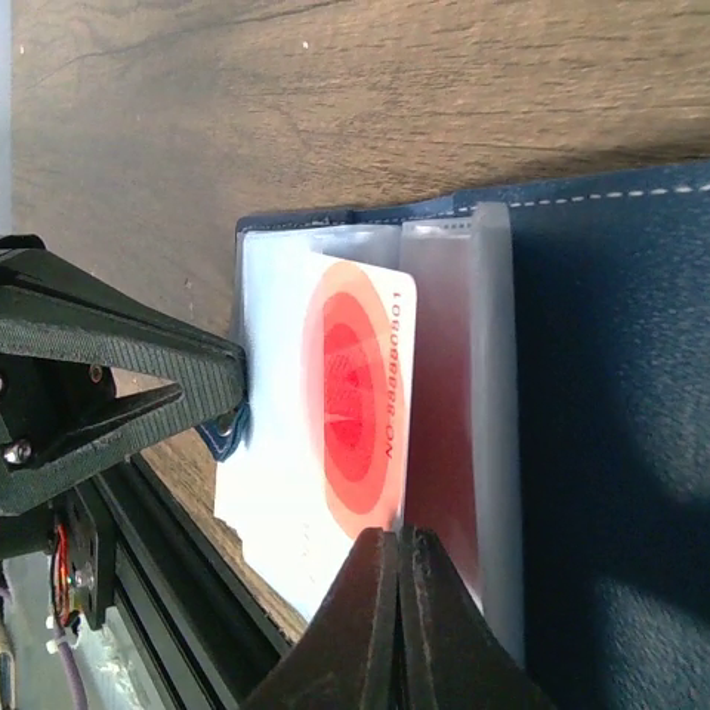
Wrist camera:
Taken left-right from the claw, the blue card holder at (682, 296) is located 3.6 centimeters right.
